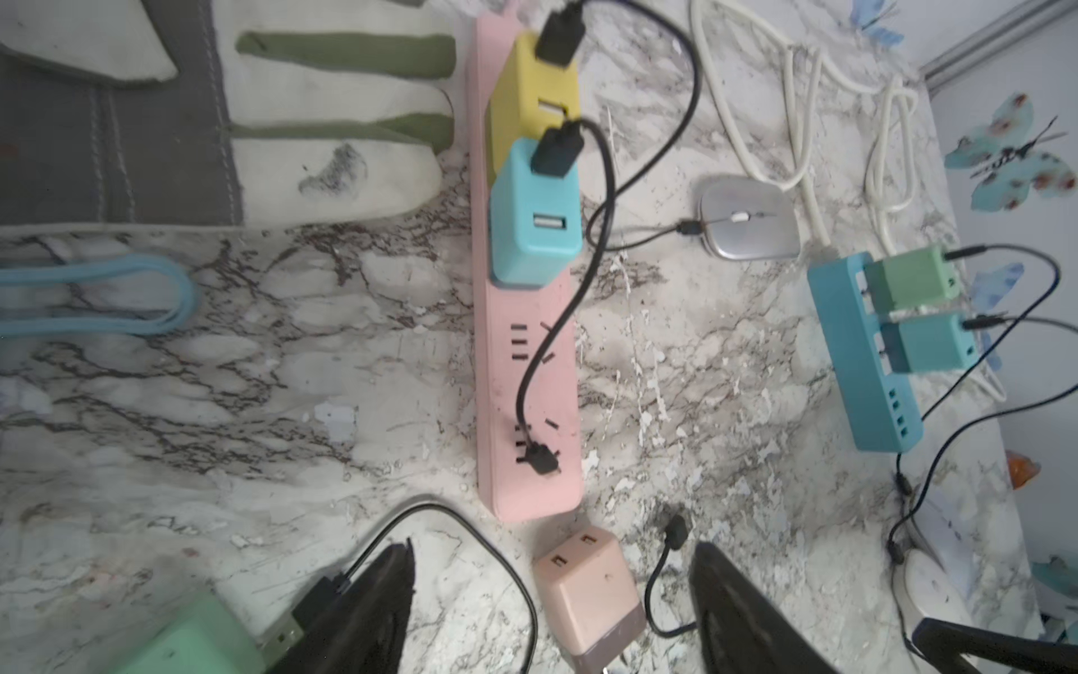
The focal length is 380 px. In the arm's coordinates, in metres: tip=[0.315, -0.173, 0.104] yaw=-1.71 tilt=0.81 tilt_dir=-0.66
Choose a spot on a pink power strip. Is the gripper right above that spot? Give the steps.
Pink power strip: at (522, 495)
Spot straight below the gripper: (452, 499)
Gap right in the picture ~ 0.023 m
Gap up in the picture ~ 0.003 m
Picture right, in the arm's axes = (cos(yaw), sin(yaw)) = (cos(-1.71), sin(-1.71)) = (-0.139, -0.990)
Picture up, in the arm's axes = (-sin(yaw), cos(yaw)) = (0.990, -0.139)
Move = gap right * picture right + gap up * picture up = 0.023 * (-0.139, -0.990) + 0.003 * (0.990, -0.139) = (0.000, -0.023) m
Target = tip + move = (0.315, -0.173) + (0.000, -0.023) = (0.315, -0.196) m
Distance to move = sqrt(0.000**2 + (-0.023)**2) = 0.023 m
Lined up (within 0.02 m)? 0.023 >= 0.02, so no
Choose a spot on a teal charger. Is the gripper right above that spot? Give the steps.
Teal charger: at (537, 230)
Spot straight below the gripper: (452, 499)
Gap right in the picture ~ 0.005 m
Gap up in the picture ~ 0.093 m
Picture right, in the arm's axes = (cos(yaw), sin(yaw)) = (cos(-1.71), sin(-1.71)) = (-0.139, -0.990)
Picture up, in the arm's axes = (-sin(yaw), cos(yaw)) = (0.990, -0.139)
Move = gap right * picture right + gap up * picture up = 0.005 * (-0.139, -0.990) + 0.093 * (0.990, -0.139) = (0.091, -0.018) m
Target = tip + move = (0.315, -0.173) + (0.091, -0.018) = (0.406, -0.191) m
Distance to move = sqrt(0.091**2 + (-0.018)**2) = 0.093 m
Lined up (within 0.02 m)? 0.093 >= 0.02, so no
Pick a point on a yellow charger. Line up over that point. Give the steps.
Yellow charger: at (537, 90)
Spot straight below the gripper: (452, 499)
Gap right in the picture ~ 0.004 m
Gap up in the picture ~ 0.143 m
Picture right, in the arm's axes = (cos(yaw), sin(yaw)) = (cos(-1.71), sin(-1.71)) = (-0.139, -0.990)
Picture up, in the arm's axes = (-sin(yaw), cos(yaw)) = (0.990, -0.139)
Move = gap right * picture right + gap up * picture up = 0.004 * (-0.139, -0.990) + 0.143 * (0.990, -0.139) = (0.141, -0.024) m
Target = tip + move = (0.315, -0.173) + (0.141, -0.024) = (0.456, -0.197) m
Distance to move = sqrt(0.141**2 + (-0.024)**2) = 0.143 m
Already lined up (within 0.02 m)? 0.143 >= 0.02, so no
